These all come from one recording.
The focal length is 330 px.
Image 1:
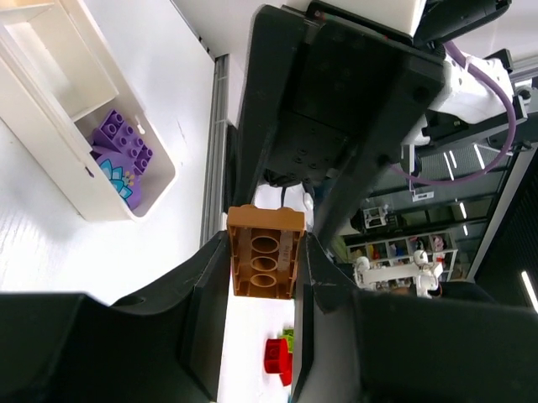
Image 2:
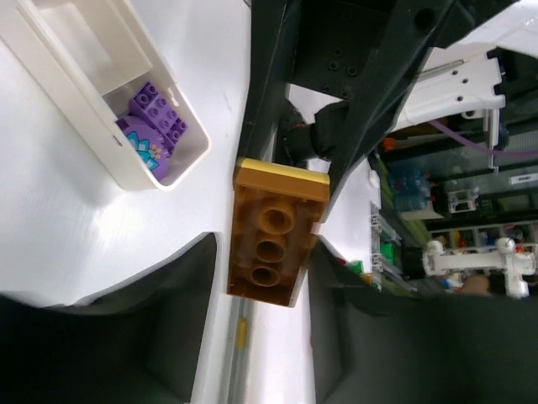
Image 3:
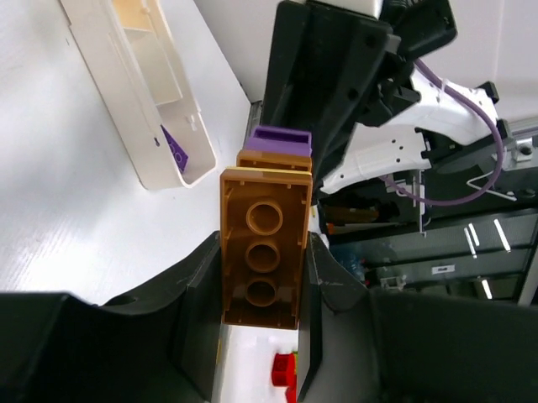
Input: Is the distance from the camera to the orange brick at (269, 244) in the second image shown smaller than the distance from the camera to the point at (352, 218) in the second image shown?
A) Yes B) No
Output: A
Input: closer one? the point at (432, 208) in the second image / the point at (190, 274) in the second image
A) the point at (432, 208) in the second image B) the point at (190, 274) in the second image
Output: B
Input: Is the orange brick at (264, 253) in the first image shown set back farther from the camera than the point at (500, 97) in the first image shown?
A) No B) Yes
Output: A
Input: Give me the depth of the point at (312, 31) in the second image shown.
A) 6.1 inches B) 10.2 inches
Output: A
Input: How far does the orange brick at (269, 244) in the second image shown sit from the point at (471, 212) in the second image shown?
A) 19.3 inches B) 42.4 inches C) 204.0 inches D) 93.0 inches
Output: C
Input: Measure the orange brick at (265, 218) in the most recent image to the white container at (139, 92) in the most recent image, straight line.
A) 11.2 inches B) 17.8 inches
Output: A
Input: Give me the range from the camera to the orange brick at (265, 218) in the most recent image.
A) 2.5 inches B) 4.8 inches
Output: B
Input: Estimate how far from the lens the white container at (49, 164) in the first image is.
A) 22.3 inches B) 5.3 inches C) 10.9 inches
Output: C
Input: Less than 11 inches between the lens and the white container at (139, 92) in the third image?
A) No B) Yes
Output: A
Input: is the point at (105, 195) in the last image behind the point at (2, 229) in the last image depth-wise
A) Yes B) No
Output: A
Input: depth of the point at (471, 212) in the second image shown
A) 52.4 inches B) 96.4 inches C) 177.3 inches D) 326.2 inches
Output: C
